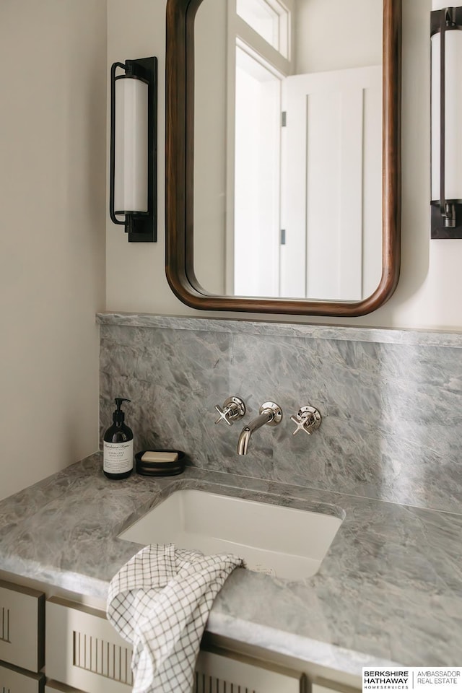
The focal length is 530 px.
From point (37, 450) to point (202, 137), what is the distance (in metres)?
0.88

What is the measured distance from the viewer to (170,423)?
141 cm

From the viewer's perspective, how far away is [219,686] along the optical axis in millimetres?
835

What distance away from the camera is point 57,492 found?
1227 mm

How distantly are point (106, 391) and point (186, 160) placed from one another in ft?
2.17

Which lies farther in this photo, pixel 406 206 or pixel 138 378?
pixel 138 378

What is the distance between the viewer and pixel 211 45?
1.34m

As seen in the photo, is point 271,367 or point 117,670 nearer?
point 117,670

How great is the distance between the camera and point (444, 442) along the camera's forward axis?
1.13 metres

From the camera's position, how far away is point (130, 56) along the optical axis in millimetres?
1439

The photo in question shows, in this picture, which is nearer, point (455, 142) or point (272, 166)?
point (455, 142)

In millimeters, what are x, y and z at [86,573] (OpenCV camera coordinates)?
(-246, 388, 901)

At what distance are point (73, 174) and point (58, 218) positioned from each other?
136mm

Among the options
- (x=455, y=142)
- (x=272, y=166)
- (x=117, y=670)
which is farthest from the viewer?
(x=272, y=166)

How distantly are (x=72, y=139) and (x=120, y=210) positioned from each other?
0.69ft

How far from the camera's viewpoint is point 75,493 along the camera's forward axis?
1.23m

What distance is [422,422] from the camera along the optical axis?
3.76ft

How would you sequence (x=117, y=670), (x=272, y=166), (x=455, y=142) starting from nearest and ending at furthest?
(x=117, y=670) → (x=455, y=142) → (x=272, y=166)

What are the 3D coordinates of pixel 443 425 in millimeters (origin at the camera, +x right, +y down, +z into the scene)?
(453, 169, 1125)

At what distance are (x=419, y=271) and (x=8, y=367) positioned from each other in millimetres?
926

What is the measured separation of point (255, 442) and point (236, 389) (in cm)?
14

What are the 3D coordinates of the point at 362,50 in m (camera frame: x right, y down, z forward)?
(0.29, -0.65, 1.16)

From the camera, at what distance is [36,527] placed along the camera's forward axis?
1.06 metres
